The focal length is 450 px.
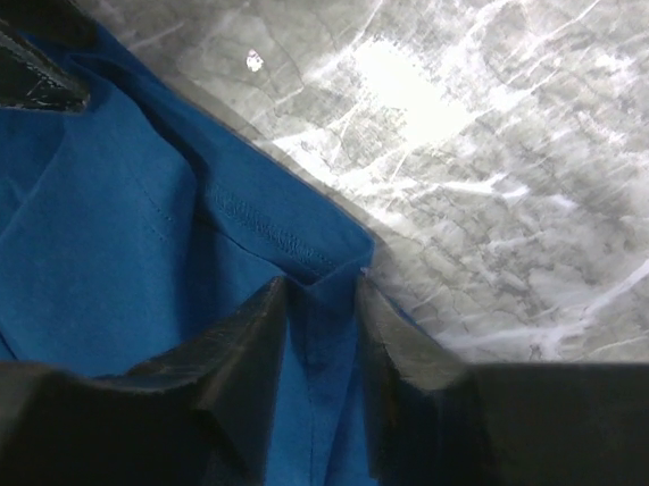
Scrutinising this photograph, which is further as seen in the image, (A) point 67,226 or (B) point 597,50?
(A) point 67,226

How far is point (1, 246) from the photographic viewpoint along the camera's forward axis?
0.582ft

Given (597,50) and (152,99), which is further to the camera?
(152,99)

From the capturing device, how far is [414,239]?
16.0 cm

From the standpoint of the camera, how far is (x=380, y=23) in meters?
0.150

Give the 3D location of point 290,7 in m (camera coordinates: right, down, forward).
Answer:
(-0.012, -0.085, 0.158)

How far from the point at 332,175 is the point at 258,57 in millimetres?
52

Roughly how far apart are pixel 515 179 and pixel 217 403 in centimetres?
12.1

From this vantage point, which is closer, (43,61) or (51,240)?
(43,61)

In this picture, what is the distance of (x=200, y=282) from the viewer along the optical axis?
0.559 feet

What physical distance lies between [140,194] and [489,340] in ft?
0.438

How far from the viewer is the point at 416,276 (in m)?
0.162

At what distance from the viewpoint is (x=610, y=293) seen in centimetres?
14.4

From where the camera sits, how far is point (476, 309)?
0.157m

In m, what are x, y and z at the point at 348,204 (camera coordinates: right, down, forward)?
(0.009, -0.014, 0.165)

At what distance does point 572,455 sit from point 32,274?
0.197 metres

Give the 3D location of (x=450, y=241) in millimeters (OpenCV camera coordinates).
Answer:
(44, -1, 156)

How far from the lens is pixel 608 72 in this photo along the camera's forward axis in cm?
13.3

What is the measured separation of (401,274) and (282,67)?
0.288 feet

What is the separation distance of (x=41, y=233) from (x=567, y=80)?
0.645 ft

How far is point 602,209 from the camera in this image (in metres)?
0.140
